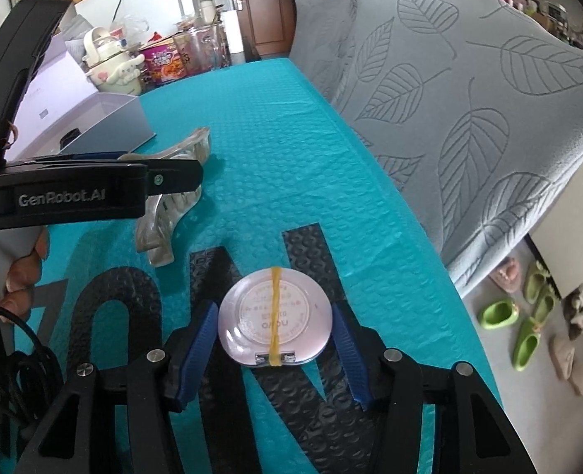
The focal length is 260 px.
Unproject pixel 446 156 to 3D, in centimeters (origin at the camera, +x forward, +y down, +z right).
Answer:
(24.9, -9.3, 18.3)

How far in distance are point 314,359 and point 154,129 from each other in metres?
0.314

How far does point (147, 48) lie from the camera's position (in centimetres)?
36.0

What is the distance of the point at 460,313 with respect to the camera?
0.352 feet

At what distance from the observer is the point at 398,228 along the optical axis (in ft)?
0.477

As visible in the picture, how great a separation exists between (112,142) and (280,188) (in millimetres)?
210

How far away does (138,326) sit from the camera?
125 mm

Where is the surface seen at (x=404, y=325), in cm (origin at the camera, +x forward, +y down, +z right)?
(11.2, 4.3, 5.6)

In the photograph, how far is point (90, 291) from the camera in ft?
0.455

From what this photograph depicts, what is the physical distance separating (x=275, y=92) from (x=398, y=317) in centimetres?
28.0

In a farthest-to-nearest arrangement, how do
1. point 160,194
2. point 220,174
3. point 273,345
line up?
point 220,174 > point 160,194 > point 273,345

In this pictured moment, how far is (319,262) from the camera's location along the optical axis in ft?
0.467

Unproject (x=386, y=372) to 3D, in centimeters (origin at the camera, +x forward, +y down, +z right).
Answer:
(7.0, 4.3, 3.1)

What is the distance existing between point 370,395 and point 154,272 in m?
0.143

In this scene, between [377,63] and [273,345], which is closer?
[273,345]

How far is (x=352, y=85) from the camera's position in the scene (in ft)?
1.239

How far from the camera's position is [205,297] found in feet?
0.446

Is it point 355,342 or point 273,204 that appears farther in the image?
point 273,204

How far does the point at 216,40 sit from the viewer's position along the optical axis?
333 mm

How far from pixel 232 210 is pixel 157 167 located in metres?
0.060

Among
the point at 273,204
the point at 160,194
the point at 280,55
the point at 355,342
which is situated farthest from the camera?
the point at 280,55

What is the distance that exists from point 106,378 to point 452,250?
0.313 meters

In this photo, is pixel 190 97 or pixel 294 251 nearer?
pixel 294 251
